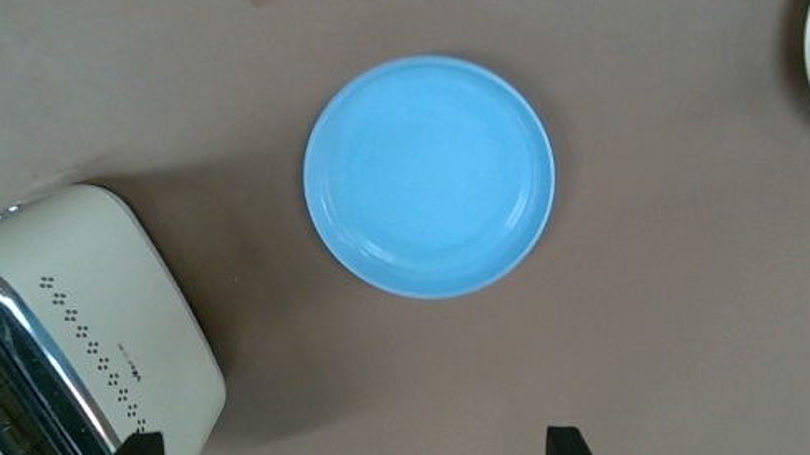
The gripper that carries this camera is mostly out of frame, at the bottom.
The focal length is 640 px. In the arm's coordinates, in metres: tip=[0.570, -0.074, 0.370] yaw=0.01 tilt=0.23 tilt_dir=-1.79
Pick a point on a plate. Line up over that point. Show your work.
Plate: pixel (431, 159)
Spot straight below the gripper: (411, 134)
Gap right in the picture ≈ 0.016 m
Gap up in the picture ≈ -0.021 m
Picture right, in the arm's axes = (cos(yaw), sin(yaw)) = (cos(0.01), sin(0.01)) = (1.000, 0.010)
Picture up, in the arm's axes = (-sin(yaw), cos(yaw)) = (-0.010, 1.000)
Move = gap right · picture right + gap up · picture up = 0.016 · (1.000, 0.010) + (-0.021) · (-0.010, 1.000) = (0.016, -0.021) m
Target = tip + move = (0.570, -0.074) + (0.016, -0.021) = (0.586, -0.095) m
Distance to move = √(0.016² + (-0.021)²) = 0.026 m
Lined up to begin with (within 0.02 m)? 0.026 ≥ 0.02, so no
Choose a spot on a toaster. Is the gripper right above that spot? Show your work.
Toaster: pixel (37, 341)
Spot straight below the gripper: (411, 134)
Gap right in the picture ≈ -0.224 m
Gap up in the picture ≈ -0.088 m
Picture right, in the arm's axes = (cos(yaw), sin(yaw)) = (cos(0.01), sin(0.01)) = (1.000, 0.010)
Picture up, in the arm's axes = (-sin(yaw), cos(yaw)) = (-0.010, 1.000)
Move = gap right · picture right + gap up · picture up = -0.224 · (1.000, 0.010) + (-0.088) · (-0.010, 1.000) = (-0.223, -0.090) m
Target = tip + move = (0.570, -0.074) + (-0.223, -0.090) = (0.347, -0.164) m
Distance to move = √((-0.223)² + (-0.090)²) = 0.240 m
Lined up (within 0.02 m)? 0.240 ≥ 0.02, so no
